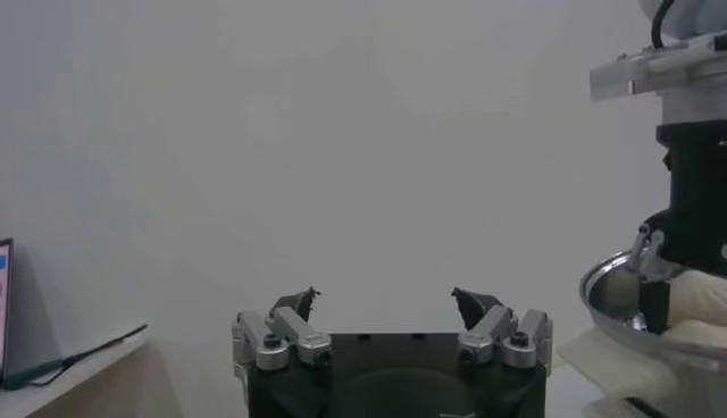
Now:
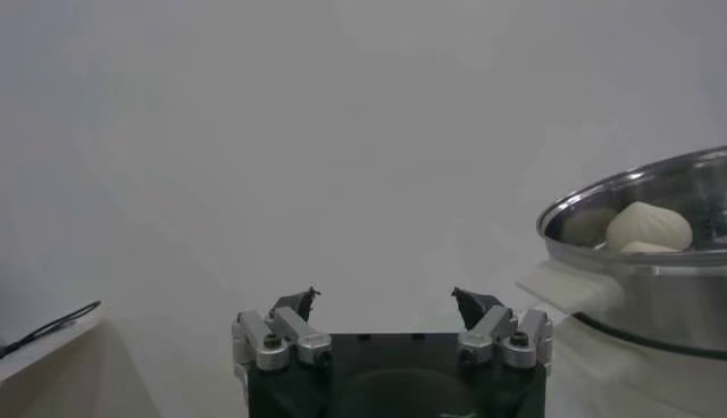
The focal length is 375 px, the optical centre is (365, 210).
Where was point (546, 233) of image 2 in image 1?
[590, 300]
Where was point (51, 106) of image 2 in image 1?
[120, 141]
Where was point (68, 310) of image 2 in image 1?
[121, 332]
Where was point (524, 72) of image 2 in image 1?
[569, 122]
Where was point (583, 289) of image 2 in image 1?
[631, 371]
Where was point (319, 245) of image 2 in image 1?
[356, 284]
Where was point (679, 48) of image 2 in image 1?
out of view
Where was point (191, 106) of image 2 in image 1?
[243, 145]
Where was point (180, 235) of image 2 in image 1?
[224, 266]
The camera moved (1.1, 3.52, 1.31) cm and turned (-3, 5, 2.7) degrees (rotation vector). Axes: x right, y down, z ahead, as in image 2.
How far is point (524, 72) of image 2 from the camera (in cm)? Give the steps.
In image 1: (569, 122)
Lens distortion: small
Without the rotation = (569, 122) rotated by (3, -5, -2.7) degrees = (526, 97)
Parallax in y = 97 - 72 = 25 px
Pixels from centre = 97 - 210 = -113 px
Depth = (focal length * move down - pixels from centre * move ahead) / parallax = (375 * 3.52 - (-113) * 1.31) / 25 = (1320 - (-148.03)) / 25 = 1468.03 / 25 = 58.7 cm
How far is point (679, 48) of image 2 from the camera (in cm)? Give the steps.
In image 1: out of view, so can't triangulate
Depth by eye ~ 58.4 cm
